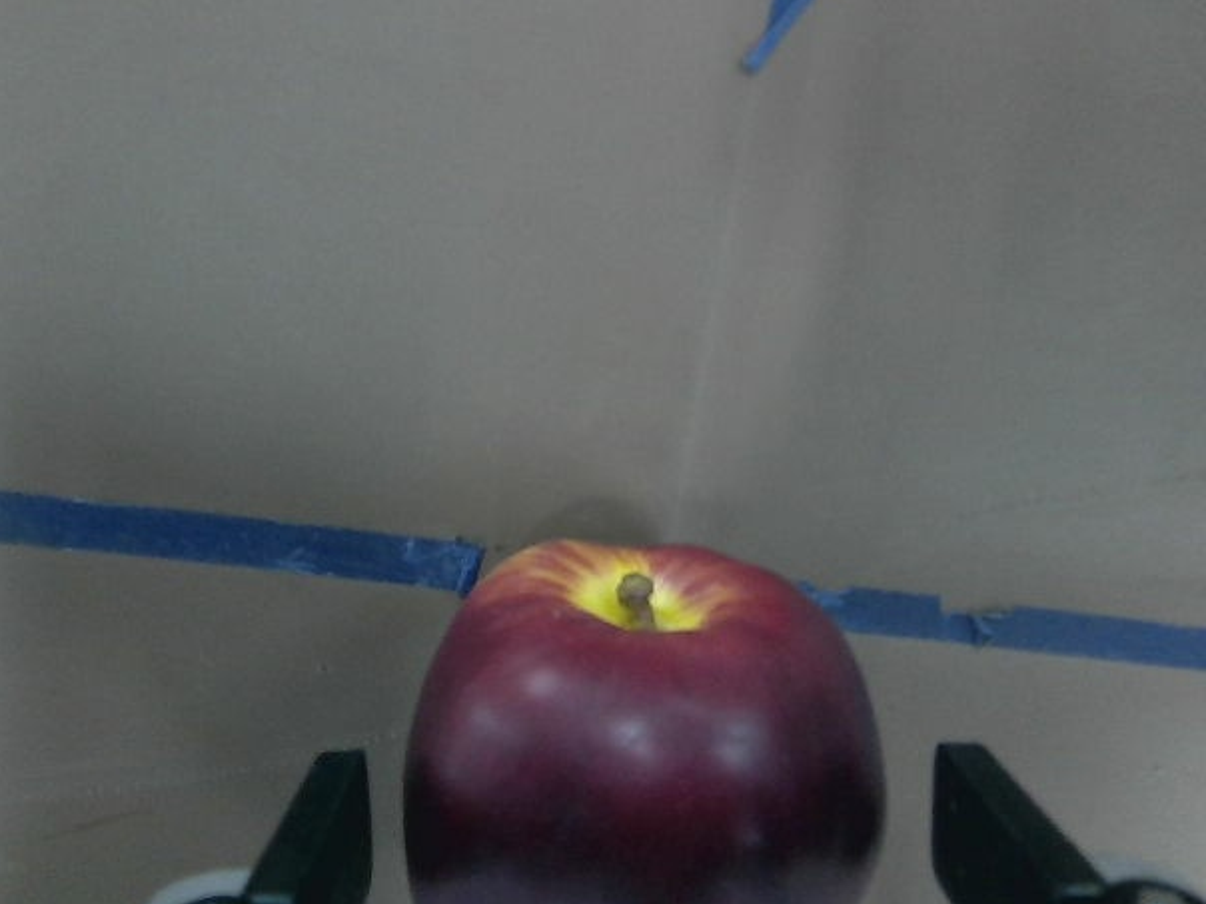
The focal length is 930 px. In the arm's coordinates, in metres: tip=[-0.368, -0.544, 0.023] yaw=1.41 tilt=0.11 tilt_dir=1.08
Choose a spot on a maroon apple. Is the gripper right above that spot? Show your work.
Maroon apple: at (643, 729)
Where the gripper would land: (619, 694)
Offset right in the picture ≈ -0.006 m (measured parallel to the ground, though from here the point appears right of the landing spot)
Offset up in the picture ≈ 0.024 m (measured parallel to the ground, though from here the point appears below the landing spot)
Picture right, in the arm's axes = (cos(yaw), sin(yaw)) = (cos(1.41), sin(1.41)) = (0.160, 0.987)
Picture up, in the arm's axes = (-sin(yaw), cos(yaw)) = (-0.987, 0.160)
Move = offset right × picture right + offset up × picture up = -0.006 × (0.160, 0.987) + 0.024 × (-0.987, 0.160) = (-0.025, -0.002) m
New position = tip + move = (-0.368, -0.544) + (-0.025, -0.002) = (-0.393, -0.546) m
Distance to move = √((-0.025)² + (-0.002)²) = 0.025 m
Lined up (within 0.02 m)? 0.025 ≥ 0.02, so no
